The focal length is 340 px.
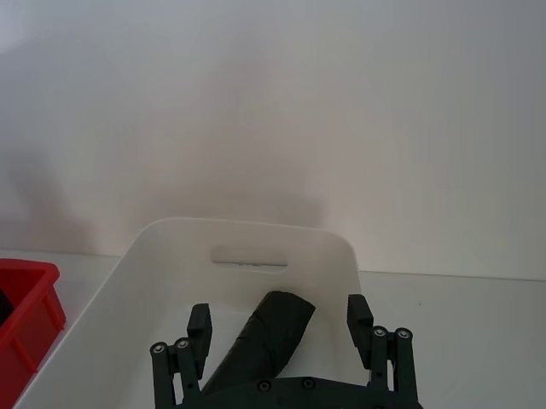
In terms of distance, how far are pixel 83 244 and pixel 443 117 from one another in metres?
0.45

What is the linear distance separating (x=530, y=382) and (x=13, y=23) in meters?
0.58

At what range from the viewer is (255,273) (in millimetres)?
356

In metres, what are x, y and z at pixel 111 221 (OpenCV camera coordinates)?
(-0.199, 0.020, 0.417)

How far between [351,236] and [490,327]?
179 millimetres

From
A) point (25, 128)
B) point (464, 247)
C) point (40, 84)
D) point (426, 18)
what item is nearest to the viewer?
point (426, 18)

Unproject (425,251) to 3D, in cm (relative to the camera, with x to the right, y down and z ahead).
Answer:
(19.4, 5.9, 42.2)

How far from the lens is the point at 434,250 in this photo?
0.42m

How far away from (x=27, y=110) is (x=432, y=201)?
44.7 centimetres

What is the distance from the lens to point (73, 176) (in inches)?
15.16

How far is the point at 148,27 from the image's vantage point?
297 millimetres

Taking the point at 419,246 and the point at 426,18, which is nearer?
the point at 426,18

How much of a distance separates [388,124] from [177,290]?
11.04 inches

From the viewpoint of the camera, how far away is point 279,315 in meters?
0.31

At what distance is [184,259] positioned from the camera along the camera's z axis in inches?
13.65

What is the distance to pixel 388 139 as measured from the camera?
34.4 cm

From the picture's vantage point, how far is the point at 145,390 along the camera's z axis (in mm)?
289

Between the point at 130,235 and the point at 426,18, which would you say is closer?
the point at 426,18

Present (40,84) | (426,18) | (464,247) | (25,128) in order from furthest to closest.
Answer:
1. (464,247)
2. (25,128)
3. (40,84)
4. (426,18)

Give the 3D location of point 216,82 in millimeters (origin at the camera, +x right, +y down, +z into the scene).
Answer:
(-53, -118, 321)

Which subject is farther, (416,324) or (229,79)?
(416,324)

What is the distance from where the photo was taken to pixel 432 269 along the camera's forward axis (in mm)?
435

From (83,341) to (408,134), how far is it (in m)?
0.33
